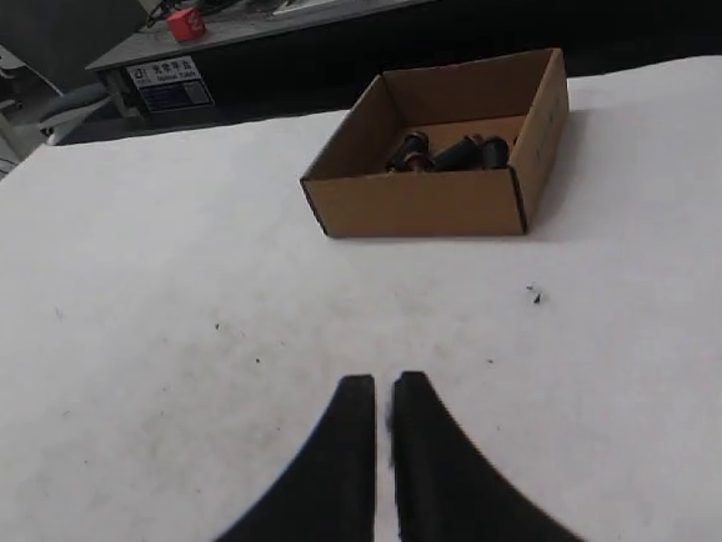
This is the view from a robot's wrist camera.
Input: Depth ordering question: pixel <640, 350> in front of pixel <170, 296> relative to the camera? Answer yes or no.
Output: Yes
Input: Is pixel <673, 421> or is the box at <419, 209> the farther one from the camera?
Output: The box at <419, 209>
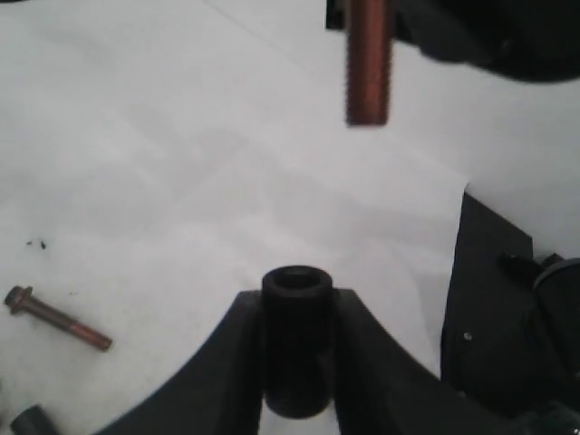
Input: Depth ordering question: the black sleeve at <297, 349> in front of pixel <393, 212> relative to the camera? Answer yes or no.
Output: Yes
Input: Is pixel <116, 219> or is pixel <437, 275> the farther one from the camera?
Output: Pixel <437, 275>
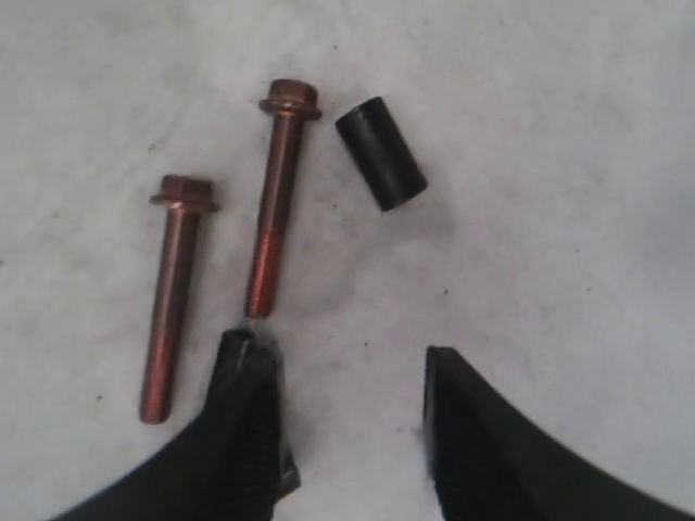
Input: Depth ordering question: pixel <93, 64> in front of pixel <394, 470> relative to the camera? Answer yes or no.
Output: Yes
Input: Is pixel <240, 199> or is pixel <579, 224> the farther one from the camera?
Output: Pixel <579, 224>
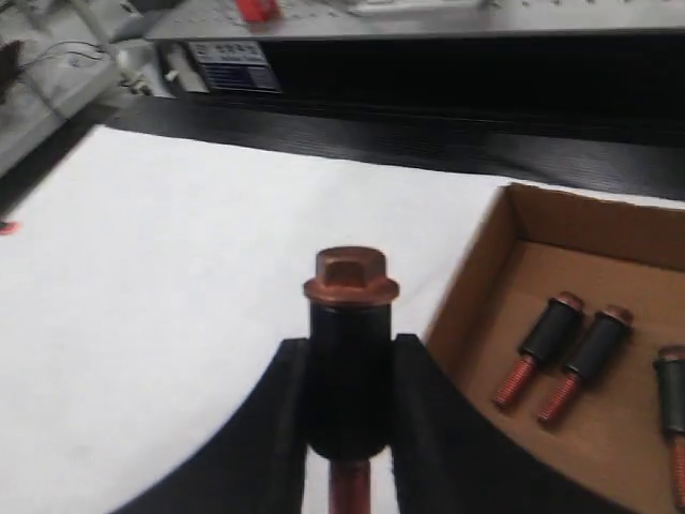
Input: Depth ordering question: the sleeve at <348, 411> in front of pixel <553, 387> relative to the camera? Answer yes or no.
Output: Yes
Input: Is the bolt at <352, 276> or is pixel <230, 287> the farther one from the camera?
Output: Pixel <230, 287>
